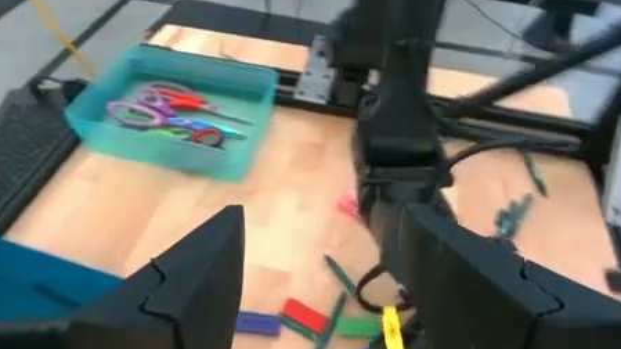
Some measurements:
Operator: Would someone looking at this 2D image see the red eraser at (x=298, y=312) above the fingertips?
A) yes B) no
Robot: B
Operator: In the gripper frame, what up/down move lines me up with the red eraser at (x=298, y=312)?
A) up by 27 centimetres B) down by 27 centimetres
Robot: B
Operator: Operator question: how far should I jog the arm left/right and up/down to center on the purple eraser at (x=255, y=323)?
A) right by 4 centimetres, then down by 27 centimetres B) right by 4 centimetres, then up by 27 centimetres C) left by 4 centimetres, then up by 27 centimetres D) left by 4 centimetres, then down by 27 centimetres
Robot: D
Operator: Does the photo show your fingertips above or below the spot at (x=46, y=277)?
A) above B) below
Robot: A
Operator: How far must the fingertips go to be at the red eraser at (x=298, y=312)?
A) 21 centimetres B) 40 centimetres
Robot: B
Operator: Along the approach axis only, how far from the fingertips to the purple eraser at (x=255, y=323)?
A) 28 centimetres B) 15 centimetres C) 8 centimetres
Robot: A
